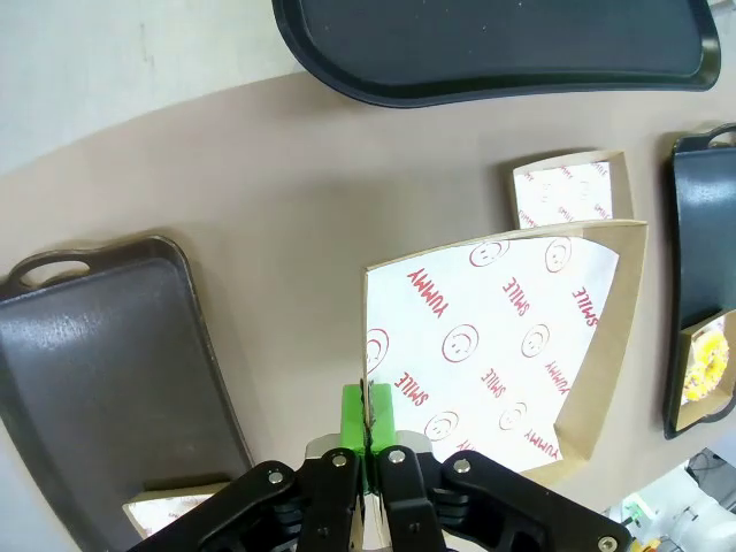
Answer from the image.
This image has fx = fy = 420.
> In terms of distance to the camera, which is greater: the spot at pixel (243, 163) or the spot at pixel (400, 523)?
spot at pixel (243, 163)
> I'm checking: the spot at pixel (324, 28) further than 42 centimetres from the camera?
no
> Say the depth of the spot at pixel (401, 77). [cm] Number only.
32.0
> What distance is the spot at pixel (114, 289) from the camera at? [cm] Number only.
32.1
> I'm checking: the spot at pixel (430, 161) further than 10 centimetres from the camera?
yes
